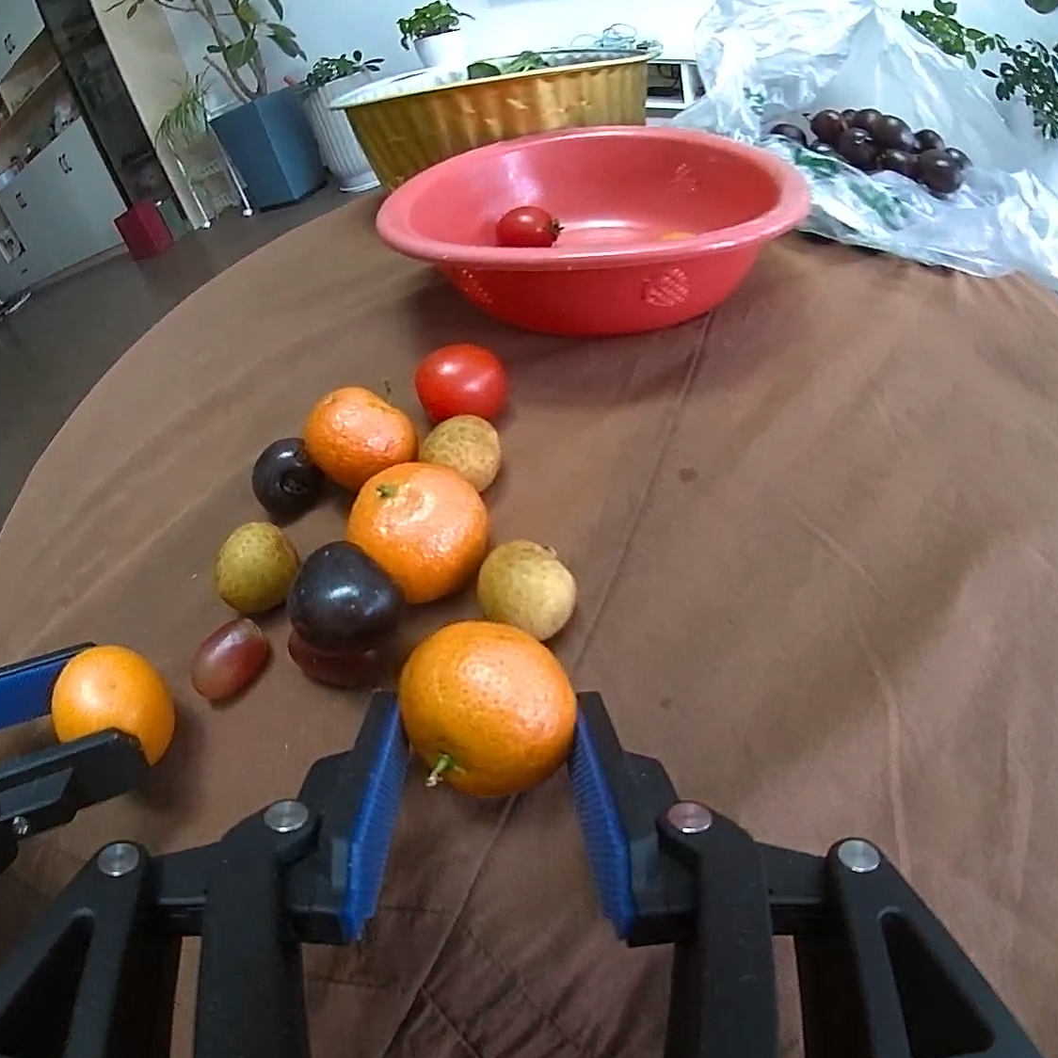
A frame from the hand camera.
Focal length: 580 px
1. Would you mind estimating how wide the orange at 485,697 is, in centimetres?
Best guess: 3.3cm.
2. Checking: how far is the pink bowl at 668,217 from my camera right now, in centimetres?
Estimated at 26.4cm.
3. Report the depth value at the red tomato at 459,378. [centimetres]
It's about 18.8cm away.
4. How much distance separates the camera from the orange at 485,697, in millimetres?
The orange at 485,697 sits about 103mm away.
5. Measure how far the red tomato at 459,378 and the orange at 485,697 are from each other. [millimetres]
Around 121mm.
